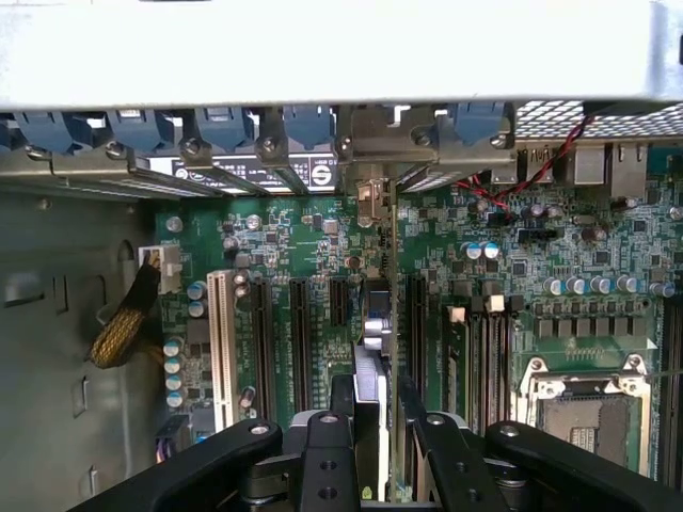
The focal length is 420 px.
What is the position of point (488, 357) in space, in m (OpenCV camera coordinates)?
(0.080, 0.053, 0.227)

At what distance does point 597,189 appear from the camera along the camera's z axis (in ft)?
0.67

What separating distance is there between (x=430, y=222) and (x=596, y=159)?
0.267ft

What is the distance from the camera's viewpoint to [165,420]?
0.23 metres

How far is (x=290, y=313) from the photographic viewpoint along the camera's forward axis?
223 millimetres

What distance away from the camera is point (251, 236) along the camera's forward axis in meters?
0.22

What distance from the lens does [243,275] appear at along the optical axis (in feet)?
0.71

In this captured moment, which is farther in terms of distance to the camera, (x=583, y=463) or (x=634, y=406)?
(x=634, y=406)

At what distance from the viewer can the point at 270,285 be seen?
0.22 metres

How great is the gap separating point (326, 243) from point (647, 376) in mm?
189

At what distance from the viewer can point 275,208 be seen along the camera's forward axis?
0.22 meters

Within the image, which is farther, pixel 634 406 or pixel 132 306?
pixel 634 406

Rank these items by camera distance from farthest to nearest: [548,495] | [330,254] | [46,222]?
1. [330,254]
2. [46,222]
3. [548,495]

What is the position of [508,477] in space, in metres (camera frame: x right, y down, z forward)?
(0.038, 0.049, 0.095)

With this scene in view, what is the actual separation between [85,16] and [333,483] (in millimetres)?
90

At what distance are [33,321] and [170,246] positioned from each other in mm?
76

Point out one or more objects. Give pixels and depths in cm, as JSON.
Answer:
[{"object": "blue latches", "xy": [311, 122], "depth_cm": 9.8}, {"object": "gpu", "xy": [376, 321], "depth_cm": 14.9}]

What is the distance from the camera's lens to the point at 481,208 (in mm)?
210
